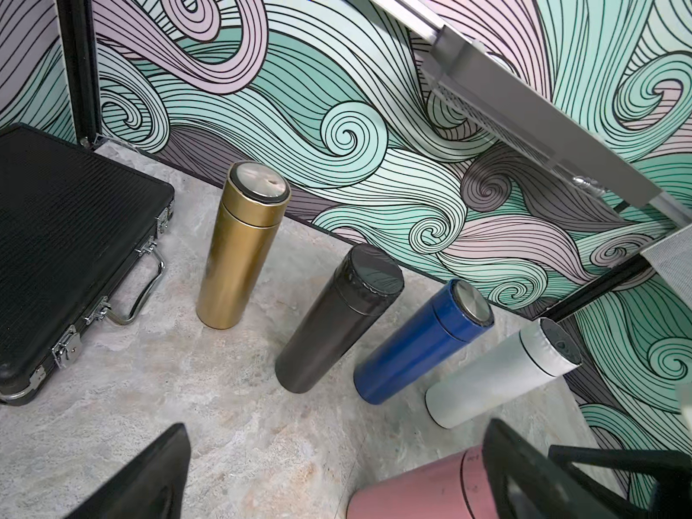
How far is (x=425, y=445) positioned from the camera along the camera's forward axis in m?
0.446

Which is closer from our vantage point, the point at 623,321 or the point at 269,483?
the point at 269,483

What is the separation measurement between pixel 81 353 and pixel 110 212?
162mm

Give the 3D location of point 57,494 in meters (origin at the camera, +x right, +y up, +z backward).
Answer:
(-0.254, -0.193, -0.242)

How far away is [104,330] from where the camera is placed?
335mm

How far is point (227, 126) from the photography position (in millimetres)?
550

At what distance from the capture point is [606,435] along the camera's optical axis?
69.6 centimetres

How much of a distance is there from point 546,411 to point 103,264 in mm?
831

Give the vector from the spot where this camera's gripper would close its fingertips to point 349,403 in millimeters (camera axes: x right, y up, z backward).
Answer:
(7, -148, -333)

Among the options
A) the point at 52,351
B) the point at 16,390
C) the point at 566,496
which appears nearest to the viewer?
the point at 566,496

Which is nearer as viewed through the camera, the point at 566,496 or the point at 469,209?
the point at 566,496

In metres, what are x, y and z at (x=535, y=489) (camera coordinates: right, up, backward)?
(0.046, -0.052, -0.071)

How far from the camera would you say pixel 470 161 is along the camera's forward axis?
0.603 metres

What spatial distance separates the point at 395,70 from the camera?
19.71 inches

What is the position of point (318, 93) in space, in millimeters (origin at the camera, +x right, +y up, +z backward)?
(-50, 275, -519)

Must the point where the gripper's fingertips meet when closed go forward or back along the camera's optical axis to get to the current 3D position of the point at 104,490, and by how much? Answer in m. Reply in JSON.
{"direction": "back", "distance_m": 0.031}

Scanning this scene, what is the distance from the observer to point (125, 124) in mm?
540

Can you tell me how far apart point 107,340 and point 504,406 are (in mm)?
669

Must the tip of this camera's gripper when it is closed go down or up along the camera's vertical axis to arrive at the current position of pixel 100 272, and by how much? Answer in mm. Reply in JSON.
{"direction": "up", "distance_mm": 38}

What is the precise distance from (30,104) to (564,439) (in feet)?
3.575

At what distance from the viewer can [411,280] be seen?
0.697 meters

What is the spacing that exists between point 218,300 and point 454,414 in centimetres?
38.5

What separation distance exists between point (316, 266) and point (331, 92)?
297 millimetres

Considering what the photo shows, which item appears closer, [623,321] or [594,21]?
[594,21]

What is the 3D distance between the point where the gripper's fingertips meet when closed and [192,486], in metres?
0.298

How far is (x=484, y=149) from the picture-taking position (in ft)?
1.926

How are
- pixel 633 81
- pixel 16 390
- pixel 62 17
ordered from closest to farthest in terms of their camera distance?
1. pixel 16 390
2. pixel 62 17
3. pixel 633 81
